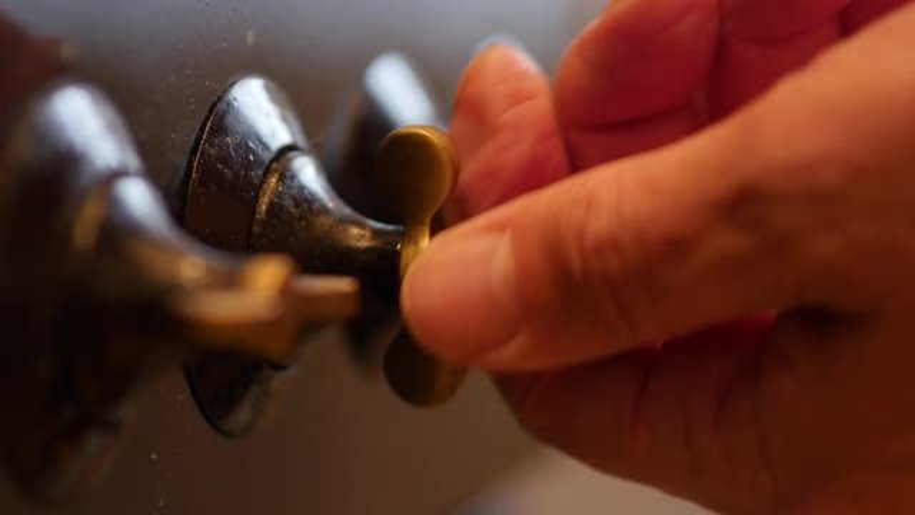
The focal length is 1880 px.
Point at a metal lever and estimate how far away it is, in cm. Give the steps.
Pixel: (416, 203)
Edges: (413, 126), (419, 404)
Size in the image = √((419 - 413)² + (404 - 126)²) = 278 px
Actual size ≈ 3.9 cm
Distance from the camera = focal length · actual size / size in the image = 1880 · 3.9 / 278 = 26.4 cm
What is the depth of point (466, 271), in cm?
24.0
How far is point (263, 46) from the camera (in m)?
0.265
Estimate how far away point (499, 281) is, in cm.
24.0
